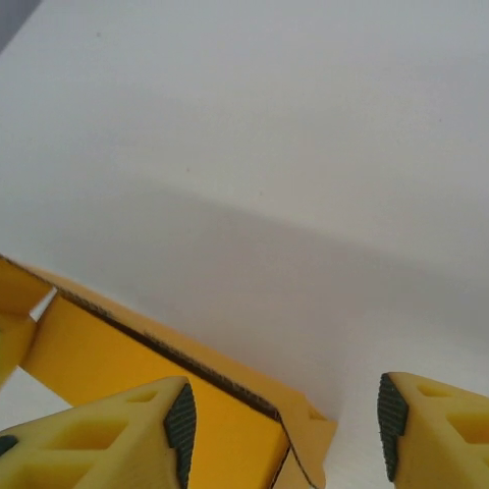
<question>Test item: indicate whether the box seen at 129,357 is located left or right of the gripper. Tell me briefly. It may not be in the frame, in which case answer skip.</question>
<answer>My answer: left.</answer>
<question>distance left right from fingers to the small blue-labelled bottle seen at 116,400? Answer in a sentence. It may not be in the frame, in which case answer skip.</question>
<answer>skip</answer>
